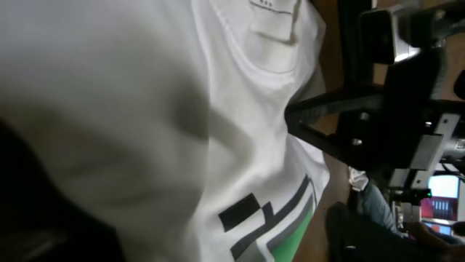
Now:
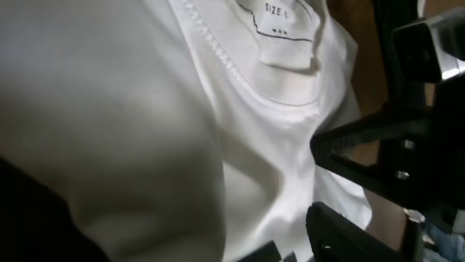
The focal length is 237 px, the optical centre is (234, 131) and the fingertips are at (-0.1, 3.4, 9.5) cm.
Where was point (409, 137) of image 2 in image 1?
[366, 110]
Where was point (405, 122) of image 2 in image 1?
[363, 97]
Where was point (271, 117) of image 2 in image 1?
[257, 81]
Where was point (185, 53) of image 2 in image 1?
[188, 8]
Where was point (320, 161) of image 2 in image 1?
[291, 128]
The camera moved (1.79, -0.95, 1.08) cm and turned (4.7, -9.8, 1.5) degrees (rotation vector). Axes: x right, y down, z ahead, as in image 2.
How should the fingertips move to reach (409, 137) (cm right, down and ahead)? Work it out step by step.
Match in image 1: (366, 110)
Lens distortion: small
Without the rotation = (366, 110) rotated by (-4.7, 9.8, -1.5) degrees = (424, 124)
Parallax in x = 424 - 409 = 15 px
Pixels from centre = 424 - 234 = 190 px
Depth = (focal length * move right - pixels from centre * move ahead) / parallax = (237 * 1.79 - 190 * 1.08) / 15 = (424.23 - 205.2) / 15 = 219.03 / 15 = 14.6 cm
Right of the camera = (x - centre x) * depth / focal length = (409 - 234) * 14.6 / 237 = 10.8 cm
Down from the camera = (y - centre y) * depth / focal length = (137 - 131) * 14.6 / 237 = 0.4 cm
Offset = (right, down, depth) - fingertips = (10.8, 0.4, 14.6) - (-0.1, 3.4, 9.5) = (10.9, -3.0, 5.1) cm
Is that point where the fingertips would close? no
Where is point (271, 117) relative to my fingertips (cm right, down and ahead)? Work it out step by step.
Match in image 1: (257, 81)
Lens distortion: small
Without the rotation = (257, 81) rotated by (-4.7, 9.8, -1.5) degrees = (297, 99)
Parallax in x = 297 - 271 = 26 px
Pixels from centre = 297 - 234 = 63 px
Depth = (focal length * move right - pixels from centre * move ahead) / parallax = (237 * 1.79 - 63 * 1.08) / 26 = (424.23 - 68.04) / 26 = 356.19 / 26 = 13.7 cm
Right of the camera = (x - centre x) * depth / focal length = (271 - 234) * 13.7 / 237 = 2.1 cm
Down from the camera = (y - centre y) * depth / focal length = (117 - 131) * 13.7 / 237 = -0.8 cm
Offset = (right, down, depth) - fingertips = (2.1, -0.8, 13.7) - (-0.1, 3.4, 9.5) = (2.2, -4.2, 4.2) cm
Is that point where the fingertips would close? no
